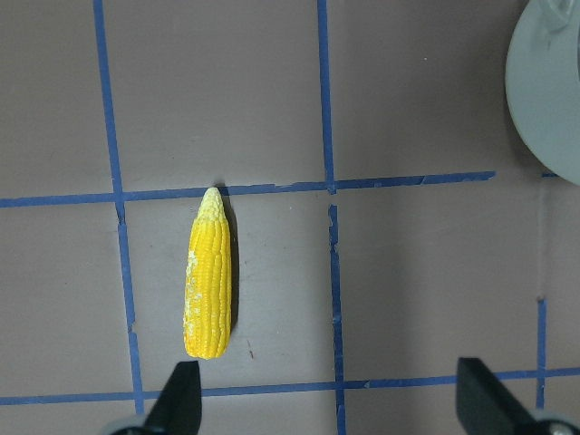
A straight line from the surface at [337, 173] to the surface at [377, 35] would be 15.3 centimetres long.
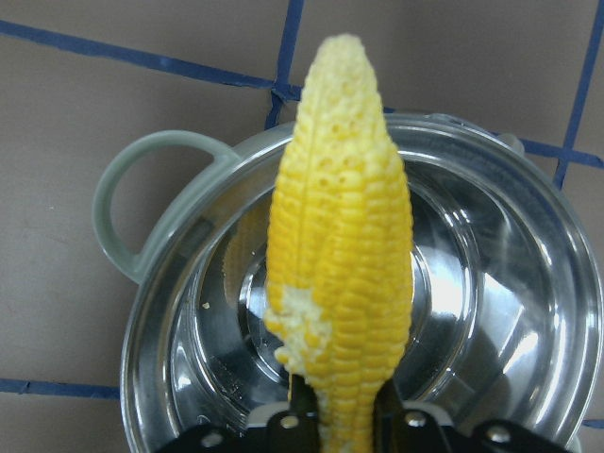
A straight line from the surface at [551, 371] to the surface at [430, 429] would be 17.5 centimetres long.
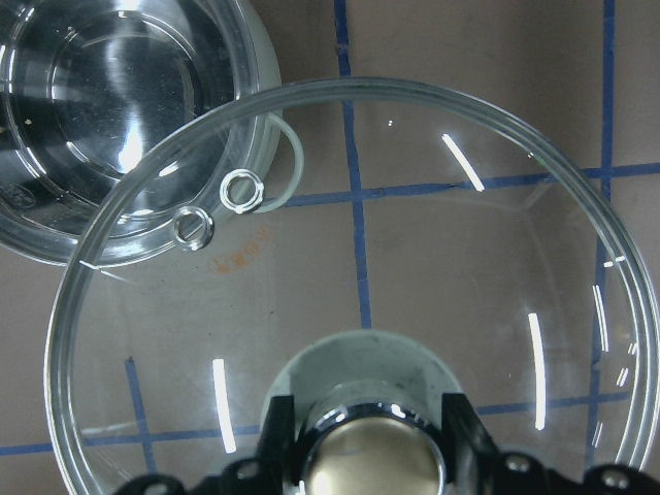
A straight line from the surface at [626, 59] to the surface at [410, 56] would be 19.4 centimetres long.
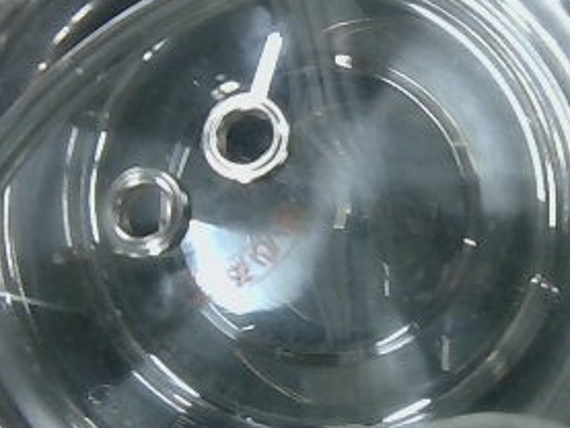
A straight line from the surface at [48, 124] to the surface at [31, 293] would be 12.3 centimetres long.
